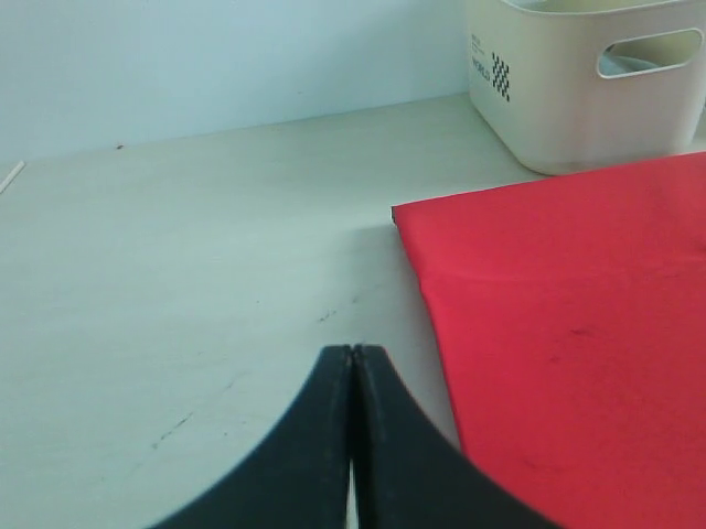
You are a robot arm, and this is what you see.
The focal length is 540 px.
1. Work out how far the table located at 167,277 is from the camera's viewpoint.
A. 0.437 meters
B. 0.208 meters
A
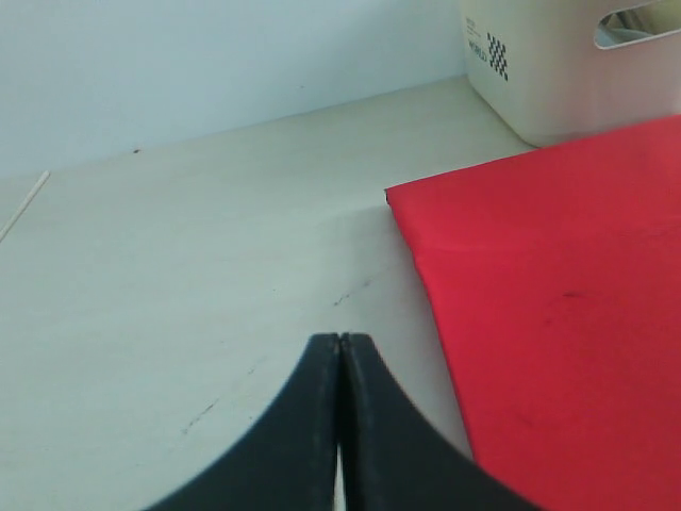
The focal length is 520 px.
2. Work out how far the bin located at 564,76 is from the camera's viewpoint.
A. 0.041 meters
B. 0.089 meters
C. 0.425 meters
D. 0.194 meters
C
